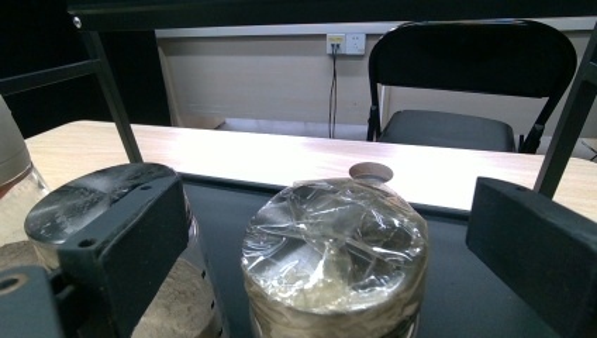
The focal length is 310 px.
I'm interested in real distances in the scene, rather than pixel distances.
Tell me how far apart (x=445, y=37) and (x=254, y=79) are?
1.10 m

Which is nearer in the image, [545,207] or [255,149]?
[545,207]

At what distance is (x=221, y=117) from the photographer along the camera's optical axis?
1.85m

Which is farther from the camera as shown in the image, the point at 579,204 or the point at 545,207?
the point at 579,204

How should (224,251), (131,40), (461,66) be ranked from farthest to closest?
(131,40) → (461,66) → (224,251)

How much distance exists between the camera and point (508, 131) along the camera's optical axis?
1071mm

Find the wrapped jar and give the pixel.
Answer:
(334, 257)

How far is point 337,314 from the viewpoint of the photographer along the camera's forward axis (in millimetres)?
82

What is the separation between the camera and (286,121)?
1.75 metres

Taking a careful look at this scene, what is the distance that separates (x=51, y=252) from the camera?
79 millimetres

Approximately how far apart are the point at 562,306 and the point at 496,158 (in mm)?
403

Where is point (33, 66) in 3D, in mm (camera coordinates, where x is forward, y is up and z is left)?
(1306, 440, 1133)

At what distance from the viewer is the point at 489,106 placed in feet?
4.68

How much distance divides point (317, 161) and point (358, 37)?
1.22 meters

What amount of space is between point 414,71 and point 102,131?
2.599ft

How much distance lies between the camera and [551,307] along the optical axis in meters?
0.07

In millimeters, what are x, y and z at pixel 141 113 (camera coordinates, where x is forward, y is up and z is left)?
(1633, 300, 834)

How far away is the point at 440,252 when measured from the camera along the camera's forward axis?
26.2cm
